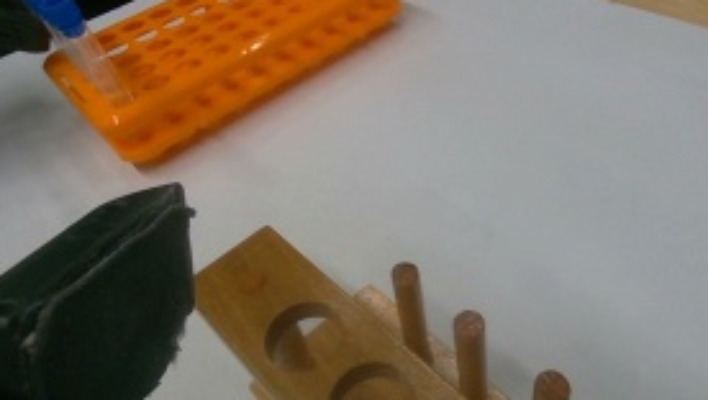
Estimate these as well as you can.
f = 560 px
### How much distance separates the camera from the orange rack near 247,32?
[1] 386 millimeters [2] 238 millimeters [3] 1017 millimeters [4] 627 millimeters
1

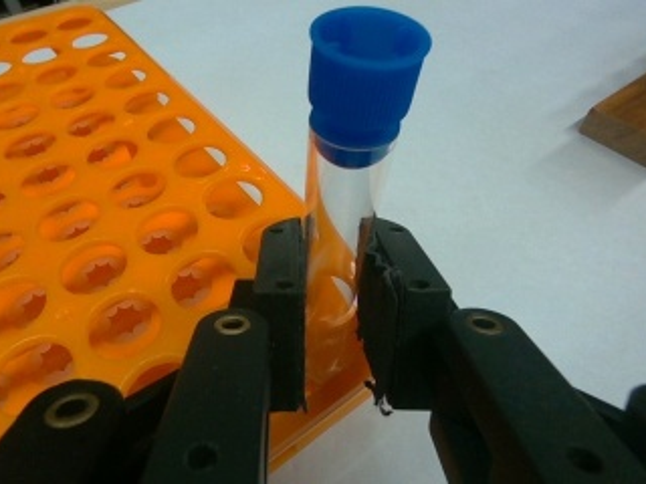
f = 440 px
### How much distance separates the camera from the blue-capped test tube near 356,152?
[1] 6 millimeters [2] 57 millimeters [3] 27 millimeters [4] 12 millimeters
2

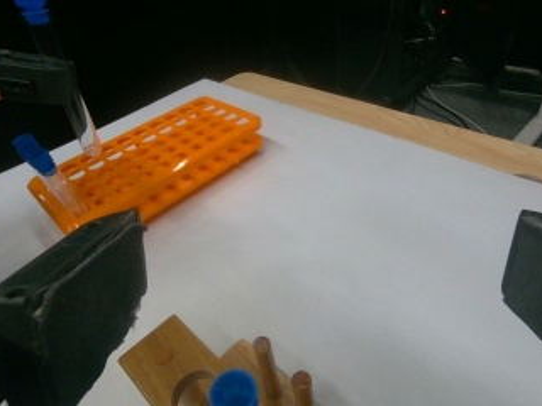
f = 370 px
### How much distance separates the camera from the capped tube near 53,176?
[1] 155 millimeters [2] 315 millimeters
2

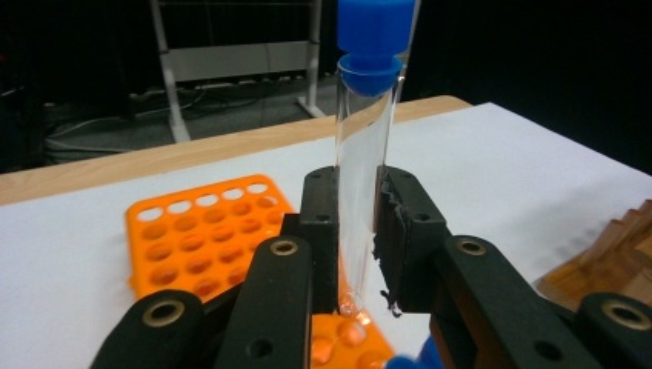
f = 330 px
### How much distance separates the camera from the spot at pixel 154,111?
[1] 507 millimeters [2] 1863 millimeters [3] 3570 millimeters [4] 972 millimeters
2

